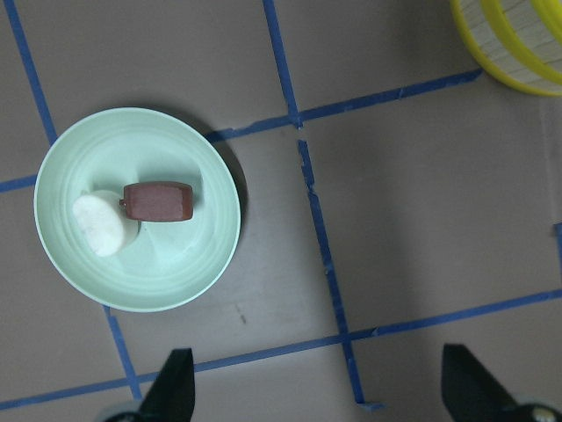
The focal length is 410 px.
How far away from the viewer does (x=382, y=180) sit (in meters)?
0.41

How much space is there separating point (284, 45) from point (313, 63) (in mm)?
32

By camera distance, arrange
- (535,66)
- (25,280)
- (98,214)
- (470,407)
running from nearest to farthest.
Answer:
(470,407) → (535,66) → (98,214) → (25,280)

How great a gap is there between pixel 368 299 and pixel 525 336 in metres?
0.18

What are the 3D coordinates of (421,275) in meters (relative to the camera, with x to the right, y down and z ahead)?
(0.142, 0.069, 0.437)

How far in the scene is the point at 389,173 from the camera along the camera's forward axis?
1.349 ft

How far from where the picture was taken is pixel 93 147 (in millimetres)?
400

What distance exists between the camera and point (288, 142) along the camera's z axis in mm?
404

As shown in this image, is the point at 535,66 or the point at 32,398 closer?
the point at 535,66

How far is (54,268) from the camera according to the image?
0.44 metres

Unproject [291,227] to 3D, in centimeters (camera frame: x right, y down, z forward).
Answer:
(0.4, 1.7, 42.4)

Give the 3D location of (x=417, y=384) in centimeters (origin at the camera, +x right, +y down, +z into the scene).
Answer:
(14.7, 19.8, 46.8)

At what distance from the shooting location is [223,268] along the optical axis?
40.3 centimetres

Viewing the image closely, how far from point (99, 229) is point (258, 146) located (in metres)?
0.17

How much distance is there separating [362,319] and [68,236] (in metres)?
0.32

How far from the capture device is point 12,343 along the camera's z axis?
0.46 metres

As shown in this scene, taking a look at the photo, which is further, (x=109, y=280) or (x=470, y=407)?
(x=109, y=280)

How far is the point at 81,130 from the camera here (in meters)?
0.39

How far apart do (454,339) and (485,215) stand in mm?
143

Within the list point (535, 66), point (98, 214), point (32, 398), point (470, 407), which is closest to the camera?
point (470, 407)

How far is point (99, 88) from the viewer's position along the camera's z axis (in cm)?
39.3

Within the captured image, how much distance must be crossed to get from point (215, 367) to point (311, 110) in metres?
0.30

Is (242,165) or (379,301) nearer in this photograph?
(242,165)
